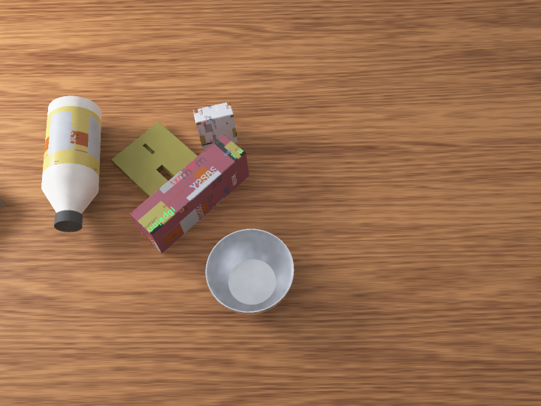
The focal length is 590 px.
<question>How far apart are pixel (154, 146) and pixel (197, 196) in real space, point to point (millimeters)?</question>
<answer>118 mm.</answer>
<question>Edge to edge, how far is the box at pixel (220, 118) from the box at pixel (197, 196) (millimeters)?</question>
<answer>20 mm.</answer>
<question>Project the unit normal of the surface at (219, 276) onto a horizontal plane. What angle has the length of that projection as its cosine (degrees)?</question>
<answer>37°.</answer>
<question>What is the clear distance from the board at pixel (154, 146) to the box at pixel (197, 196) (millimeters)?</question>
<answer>4 mm.</answer>
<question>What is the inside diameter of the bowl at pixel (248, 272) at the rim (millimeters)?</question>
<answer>91 mm.</answer>
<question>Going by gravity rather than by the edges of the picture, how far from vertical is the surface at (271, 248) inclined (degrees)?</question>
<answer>29°.</answer>
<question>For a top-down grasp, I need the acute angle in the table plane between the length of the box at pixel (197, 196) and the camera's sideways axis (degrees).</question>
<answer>45°.</answer>
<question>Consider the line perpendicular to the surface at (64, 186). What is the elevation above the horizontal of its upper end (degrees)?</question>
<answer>59°.</answer>
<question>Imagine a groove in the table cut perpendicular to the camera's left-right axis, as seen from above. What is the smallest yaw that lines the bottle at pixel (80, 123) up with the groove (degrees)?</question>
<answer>2°.</answer>
